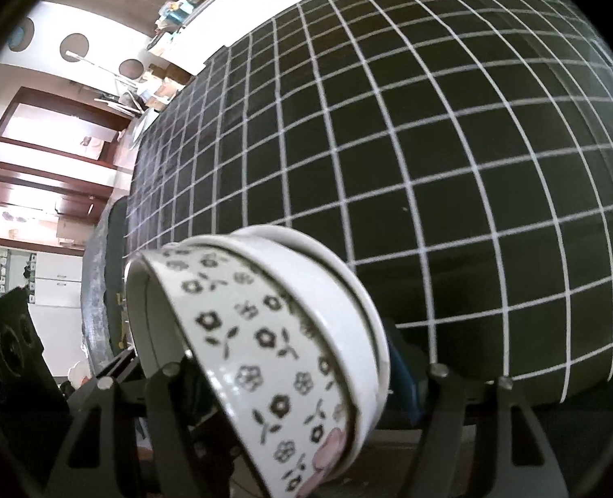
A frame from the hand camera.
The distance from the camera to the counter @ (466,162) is 16.1 centimetres.
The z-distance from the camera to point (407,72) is 19.1 centimetres.
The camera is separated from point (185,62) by 120.6 centimetres.
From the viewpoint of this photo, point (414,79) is 18.7 centimetres away.
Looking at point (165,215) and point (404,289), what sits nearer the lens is point (404,289).
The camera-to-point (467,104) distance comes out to 15.9 centimetres.
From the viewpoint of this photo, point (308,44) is 26.7 centimetres away.
